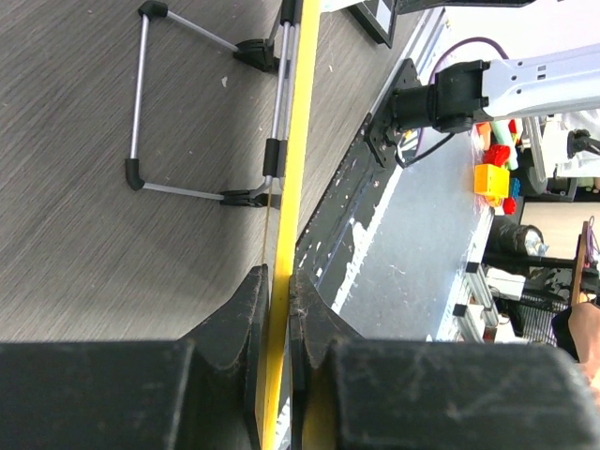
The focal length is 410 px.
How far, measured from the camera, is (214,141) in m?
0.386

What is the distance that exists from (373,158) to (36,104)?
1.482ft

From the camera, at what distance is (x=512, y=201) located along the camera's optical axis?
1063mm

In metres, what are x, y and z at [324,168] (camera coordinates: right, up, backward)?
(0.032, 0.073, -0.526)

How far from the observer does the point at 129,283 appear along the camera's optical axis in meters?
0.325

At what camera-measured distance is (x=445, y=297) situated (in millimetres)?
852

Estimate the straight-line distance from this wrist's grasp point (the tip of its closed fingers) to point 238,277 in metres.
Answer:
0.274

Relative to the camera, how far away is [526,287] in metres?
3.634

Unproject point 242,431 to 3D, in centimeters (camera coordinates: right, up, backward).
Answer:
(-0.9, -3.3, -6.3)

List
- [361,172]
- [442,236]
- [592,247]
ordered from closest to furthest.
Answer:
[361,172], [442,236], [592,247]

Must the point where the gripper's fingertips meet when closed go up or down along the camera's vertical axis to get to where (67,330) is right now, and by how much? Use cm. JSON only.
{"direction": "down", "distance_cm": 5.9}

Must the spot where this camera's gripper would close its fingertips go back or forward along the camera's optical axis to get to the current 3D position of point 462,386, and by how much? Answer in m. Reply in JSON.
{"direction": "back", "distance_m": 0.117}

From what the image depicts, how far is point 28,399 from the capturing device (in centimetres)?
3.0

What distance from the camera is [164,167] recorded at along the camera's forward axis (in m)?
0.346

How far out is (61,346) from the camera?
3.3cm

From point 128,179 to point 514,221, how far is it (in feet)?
11.660

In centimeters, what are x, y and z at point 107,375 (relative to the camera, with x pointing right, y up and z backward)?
(-1.6, -1.2, -3.2)

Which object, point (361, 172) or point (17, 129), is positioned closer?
point (17, 129)

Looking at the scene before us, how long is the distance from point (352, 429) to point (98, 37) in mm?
349

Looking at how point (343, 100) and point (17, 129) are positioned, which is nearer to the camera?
point (17, 129)

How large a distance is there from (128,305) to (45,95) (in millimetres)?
169

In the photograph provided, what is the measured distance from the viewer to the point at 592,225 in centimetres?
280.0

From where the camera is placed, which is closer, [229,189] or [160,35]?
[160,35]

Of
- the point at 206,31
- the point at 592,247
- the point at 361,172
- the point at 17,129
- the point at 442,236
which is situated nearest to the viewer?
the point at 17,129

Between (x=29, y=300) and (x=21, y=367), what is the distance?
0.954 feet

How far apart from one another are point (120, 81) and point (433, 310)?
69.9 centimetres

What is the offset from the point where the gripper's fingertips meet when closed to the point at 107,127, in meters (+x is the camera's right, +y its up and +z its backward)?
(-0.140, 0.094, -0.158)
